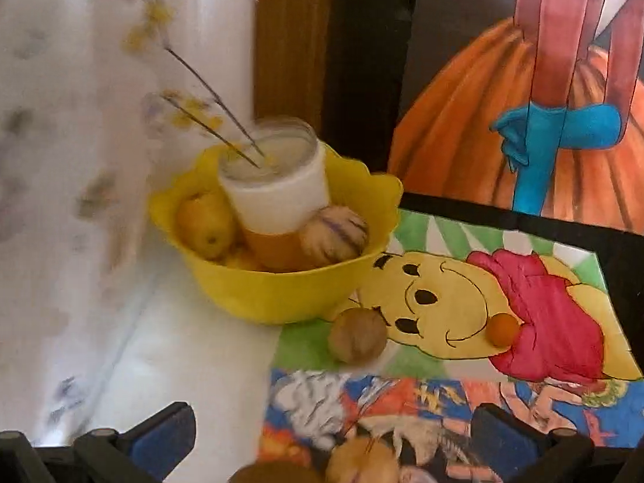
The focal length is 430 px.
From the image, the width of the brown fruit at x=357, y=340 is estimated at 4.7 cm.
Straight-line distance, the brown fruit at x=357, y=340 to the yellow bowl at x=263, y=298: 8.0 cm.
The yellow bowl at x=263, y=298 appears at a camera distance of 33.3 cm.
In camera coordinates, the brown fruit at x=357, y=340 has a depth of 34.0 cm.
